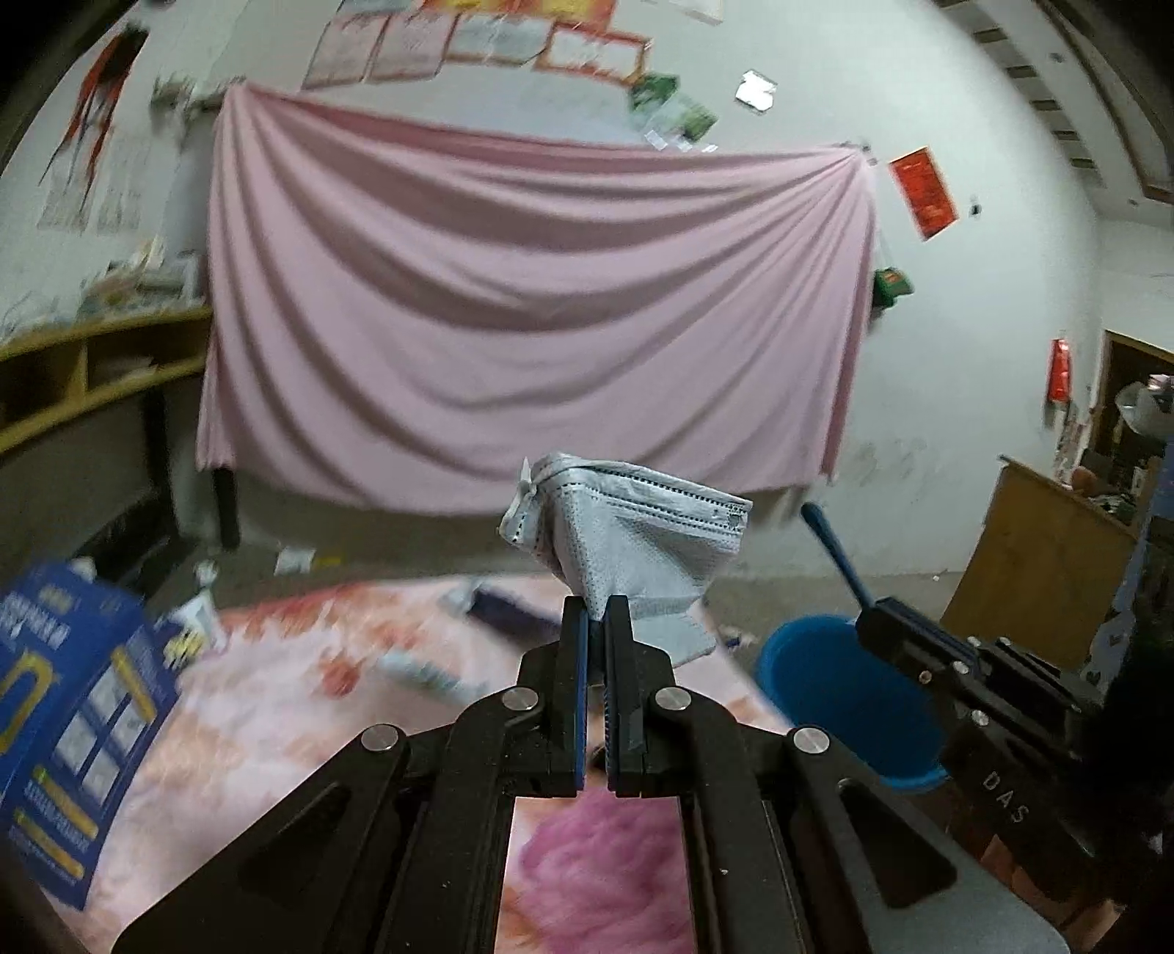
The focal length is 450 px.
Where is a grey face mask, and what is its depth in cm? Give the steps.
Location: (642, 534)
Endpoints: (503, 517), (708, 581)
Apparent size = sqrt((708 - 503)^2 + (581 - 517)^2) = 215 px
Actual size: about 7.0 cm
Distance = focal length * actual size / apparent size = 450 * 7.0 / 215 = 14.7 cm
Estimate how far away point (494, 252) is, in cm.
90.6
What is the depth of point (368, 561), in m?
1.168
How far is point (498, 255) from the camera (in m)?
0.910
